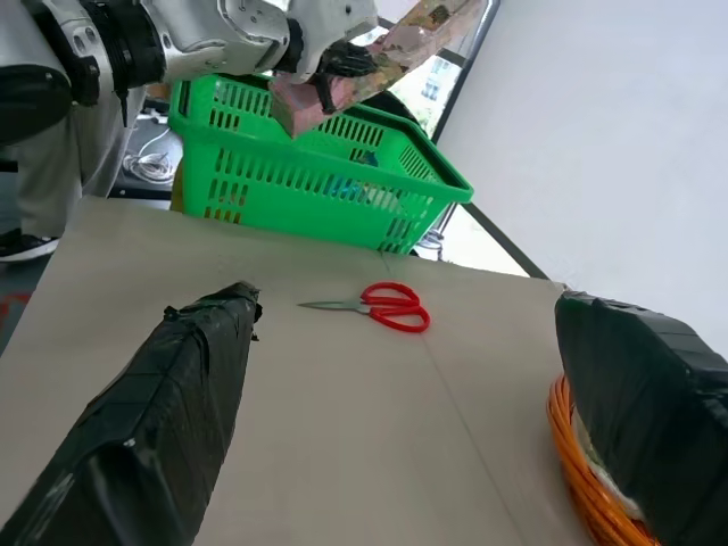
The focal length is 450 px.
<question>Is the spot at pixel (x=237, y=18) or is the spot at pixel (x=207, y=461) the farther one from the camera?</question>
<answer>spot at pixel (x=237, y=18)</answer>
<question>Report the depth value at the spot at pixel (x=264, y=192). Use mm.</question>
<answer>571</answer>
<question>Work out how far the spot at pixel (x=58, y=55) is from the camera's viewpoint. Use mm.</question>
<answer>258</answer>
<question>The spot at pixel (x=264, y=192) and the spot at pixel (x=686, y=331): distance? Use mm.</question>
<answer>538</answer>
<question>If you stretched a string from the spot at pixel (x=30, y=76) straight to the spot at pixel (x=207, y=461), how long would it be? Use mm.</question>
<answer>256</answer>
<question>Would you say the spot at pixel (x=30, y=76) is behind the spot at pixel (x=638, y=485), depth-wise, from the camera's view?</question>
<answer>Yes</answer>
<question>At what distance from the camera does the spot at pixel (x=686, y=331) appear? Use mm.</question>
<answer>74</answer>
